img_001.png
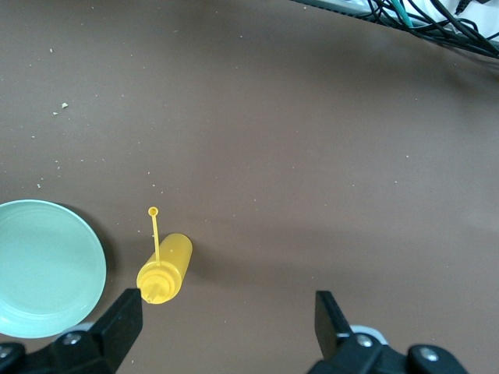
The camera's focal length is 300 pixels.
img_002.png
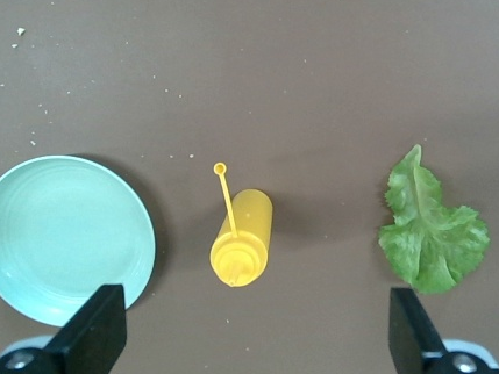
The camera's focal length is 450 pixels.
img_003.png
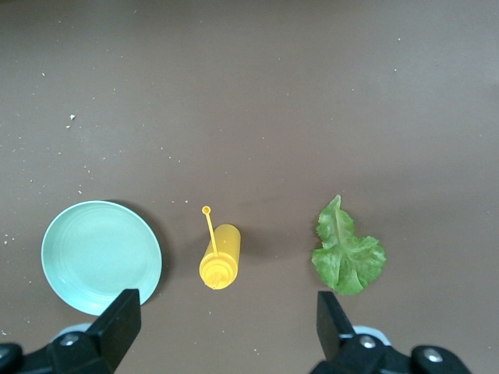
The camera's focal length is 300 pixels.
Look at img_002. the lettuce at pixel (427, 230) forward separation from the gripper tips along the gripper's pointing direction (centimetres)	32.6
